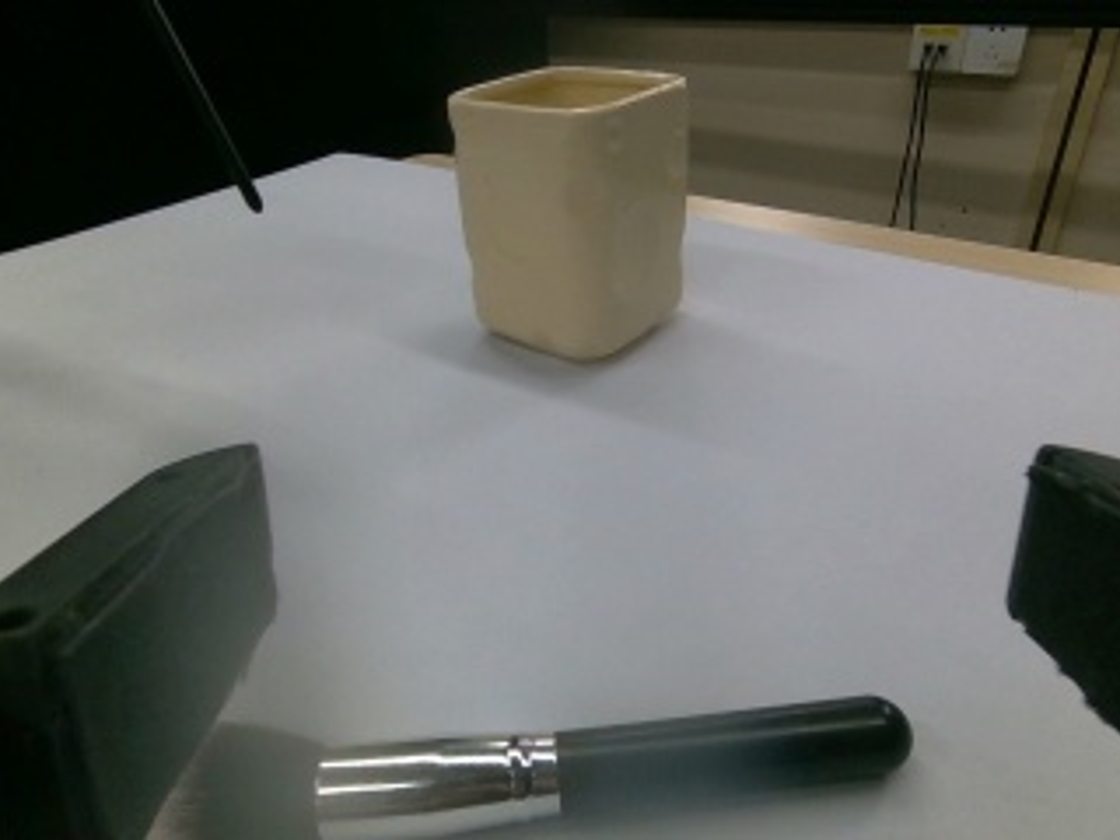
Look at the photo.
Prompt: If the cream square cup were put where the silver ferrule is and the silver ferrule where the cream square cup is, would the silver ferrule be moving away from the camera?
Response: Yes

Prompt: If the picture loses rows of pixels from its top, does the silver ferrule outlast the cream square cup?
Response: Yes

Prompt: Suppose a person claims the silver ferrule is closer to the lens than the cream square cup. Is that person right or wrong?
Response: Right

